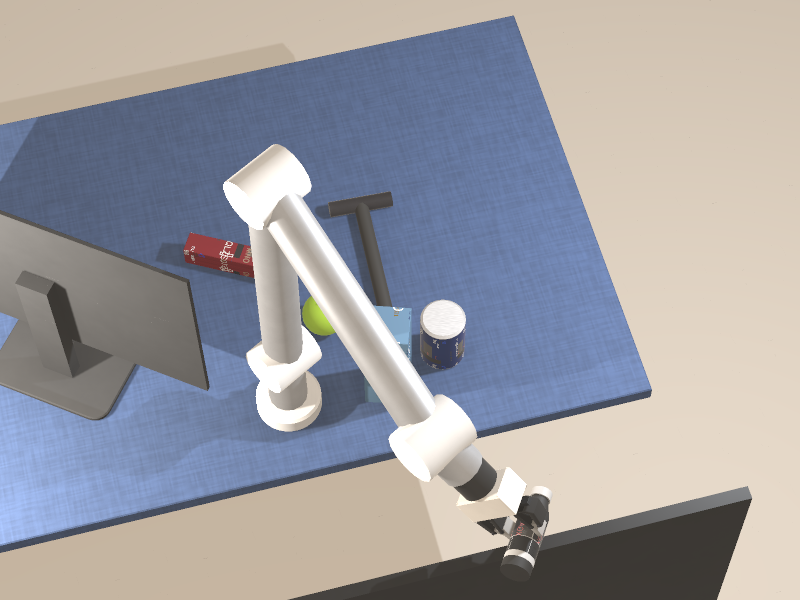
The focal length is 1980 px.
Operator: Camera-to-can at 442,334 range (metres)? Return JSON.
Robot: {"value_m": 3.20}
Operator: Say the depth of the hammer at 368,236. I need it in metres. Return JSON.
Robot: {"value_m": 3.39}
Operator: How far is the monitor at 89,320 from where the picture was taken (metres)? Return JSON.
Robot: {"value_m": 3.12}
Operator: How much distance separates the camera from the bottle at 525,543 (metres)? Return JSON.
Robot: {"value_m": 2.75}
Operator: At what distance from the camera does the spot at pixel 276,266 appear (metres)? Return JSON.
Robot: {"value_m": 2.82}
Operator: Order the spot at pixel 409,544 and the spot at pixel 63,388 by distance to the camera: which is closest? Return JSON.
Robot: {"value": "spot at pixel 63,388"}
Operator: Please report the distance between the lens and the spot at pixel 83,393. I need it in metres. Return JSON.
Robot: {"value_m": 3.26}
